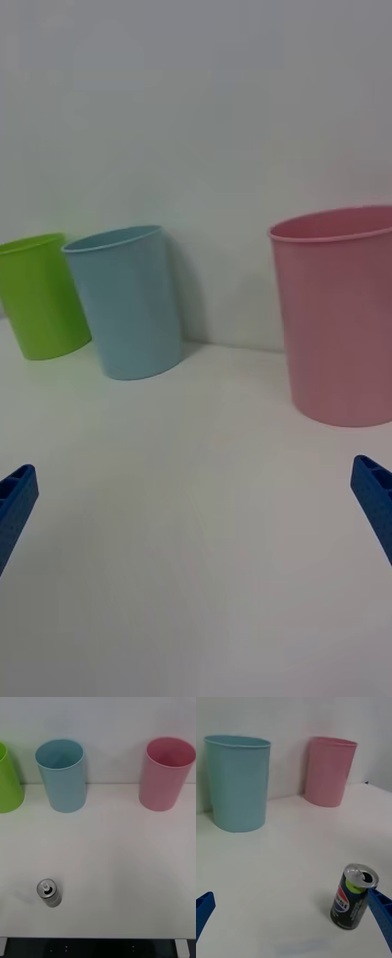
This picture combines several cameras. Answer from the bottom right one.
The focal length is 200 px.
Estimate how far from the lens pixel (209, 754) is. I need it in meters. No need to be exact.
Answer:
0.47 meters
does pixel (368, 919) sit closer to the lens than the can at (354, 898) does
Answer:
No
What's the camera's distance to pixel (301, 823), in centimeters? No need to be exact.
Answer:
65 centimeters
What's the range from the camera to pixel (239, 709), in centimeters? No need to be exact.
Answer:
57 centimeters
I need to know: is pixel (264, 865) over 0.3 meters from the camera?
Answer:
Yes
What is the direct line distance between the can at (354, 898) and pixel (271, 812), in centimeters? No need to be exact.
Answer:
46 centimeters
